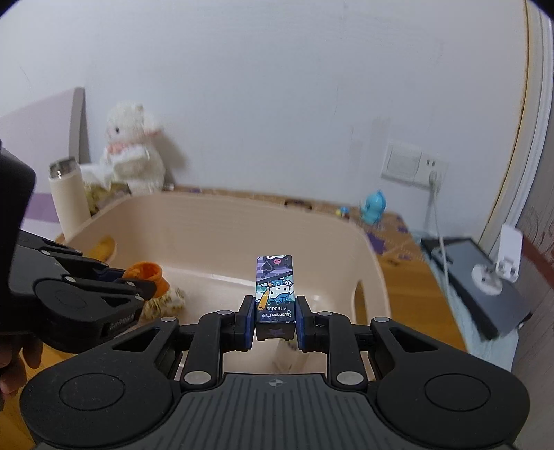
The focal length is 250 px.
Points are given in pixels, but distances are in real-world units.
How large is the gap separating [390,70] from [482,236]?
0.568 meters

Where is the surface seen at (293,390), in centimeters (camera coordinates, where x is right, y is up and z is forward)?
(0.4, -3.5, 5.4)

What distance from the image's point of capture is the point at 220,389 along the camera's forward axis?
0.053 m

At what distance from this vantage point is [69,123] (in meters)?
0.463

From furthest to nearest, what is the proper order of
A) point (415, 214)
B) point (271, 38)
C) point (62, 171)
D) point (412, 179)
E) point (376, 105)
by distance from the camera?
point (415, 214)
point (412, 179)
point (376, 105)
point (271, 38)
point (62, 171)

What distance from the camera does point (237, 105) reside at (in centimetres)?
50.6

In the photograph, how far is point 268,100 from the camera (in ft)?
1.629

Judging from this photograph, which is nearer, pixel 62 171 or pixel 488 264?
pixel 62 171

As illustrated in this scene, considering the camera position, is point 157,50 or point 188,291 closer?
point 188,291

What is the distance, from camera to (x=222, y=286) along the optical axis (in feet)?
1.126

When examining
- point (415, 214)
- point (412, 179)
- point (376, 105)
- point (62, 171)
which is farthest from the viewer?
point (415, 214)

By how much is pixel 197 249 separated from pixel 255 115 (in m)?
0.344

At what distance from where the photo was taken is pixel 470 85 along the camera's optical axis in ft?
1.305

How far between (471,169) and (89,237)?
0.802 metres

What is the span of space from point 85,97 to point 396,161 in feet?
2.733

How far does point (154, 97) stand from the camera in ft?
1.629

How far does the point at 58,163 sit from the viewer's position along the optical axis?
1.010ft

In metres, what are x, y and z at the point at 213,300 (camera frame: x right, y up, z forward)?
(-0.079, -0.075, 0.322)

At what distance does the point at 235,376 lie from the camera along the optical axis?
5.9cm

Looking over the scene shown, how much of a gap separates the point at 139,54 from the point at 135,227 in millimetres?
463

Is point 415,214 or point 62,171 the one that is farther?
point 415,214

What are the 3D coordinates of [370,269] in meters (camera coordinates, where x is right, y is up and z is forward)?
(0.090, -0.025, 0.231)

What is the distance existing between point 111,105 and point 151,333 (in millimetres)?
689
